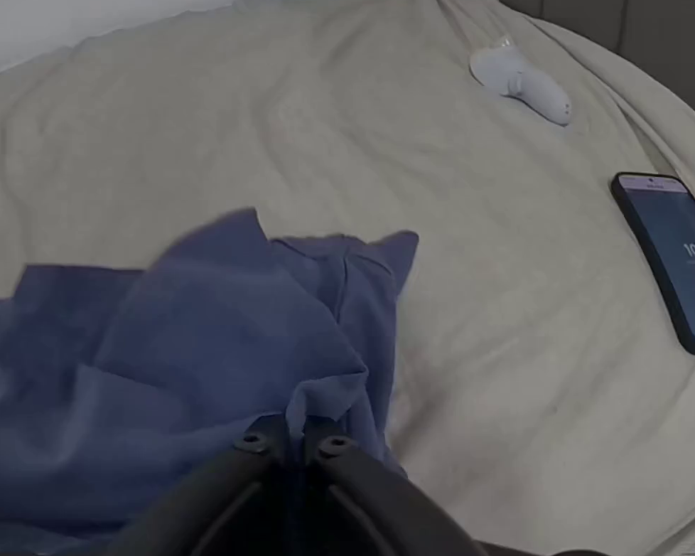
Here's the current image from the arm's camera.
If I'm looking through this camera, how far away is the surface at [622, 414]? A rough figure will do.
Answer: Its depth is about 16cm.
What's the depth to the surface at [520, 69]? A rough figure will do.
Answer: Estimated at 34cm.
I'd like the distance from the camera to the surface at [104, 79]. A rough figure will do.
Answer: About 47cm.
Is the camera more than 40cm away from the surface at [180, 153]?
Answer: no
